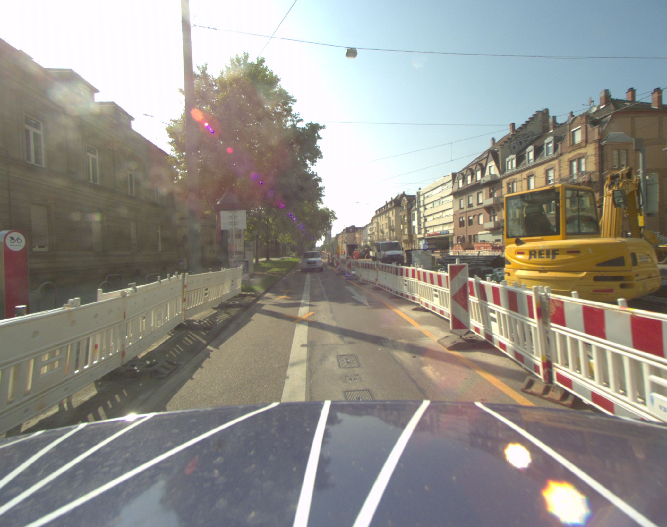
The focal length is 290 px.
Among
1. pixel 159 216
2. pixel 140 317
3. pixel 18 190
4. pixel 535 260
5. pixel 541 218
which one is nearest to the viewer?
pixel 140 317

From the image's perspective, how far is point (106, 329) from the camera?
352 cm

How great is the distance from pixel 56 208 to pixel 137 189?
717 cm

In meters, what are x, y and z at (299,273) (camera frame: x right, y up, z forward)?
(-2.92, -0.79, 24.53)

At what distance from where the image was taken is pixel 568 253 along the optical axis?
4.67m

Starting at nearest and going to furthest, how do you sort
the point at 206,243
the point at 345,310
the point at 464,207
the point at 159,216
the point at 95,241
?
the point at 345,310
the point at 95,241
the point at 159,216
the point at 206,243
the point at 464,207

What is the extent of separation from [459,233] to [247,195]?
4478 cm

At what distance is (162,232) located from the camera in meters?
23.6

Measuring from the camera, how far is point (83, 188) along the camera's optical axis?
15010 millimetres

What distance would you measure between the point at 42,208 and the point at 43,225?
2.63 feet

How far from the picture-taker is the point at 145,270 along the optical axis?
20.6m

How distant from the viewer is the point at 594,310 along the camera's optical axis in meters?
4.42

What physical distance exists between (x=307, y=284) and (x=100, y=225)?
1257cm

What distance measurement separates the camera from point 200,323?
6992 millimetres

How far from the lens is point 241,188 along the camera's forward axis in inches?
997

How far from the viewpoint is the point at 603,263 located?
14.3 feet

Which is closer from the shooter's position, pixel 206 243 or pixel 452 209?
pixel 206 243

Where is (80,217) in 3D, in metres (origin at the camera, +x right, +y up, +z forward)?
(-13.18, 2.39, 14.88)

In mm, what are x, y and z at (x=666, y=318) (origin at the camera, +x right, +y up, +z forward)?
(5267, -869, 4764)

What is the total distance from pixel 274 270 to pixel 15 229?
1642 cm

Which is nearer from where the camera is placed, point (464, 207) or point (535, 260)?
point (535, 260)

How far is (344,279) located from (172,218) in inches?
662

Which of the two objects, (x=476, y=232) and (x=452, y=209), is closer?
(x=476, y=232)
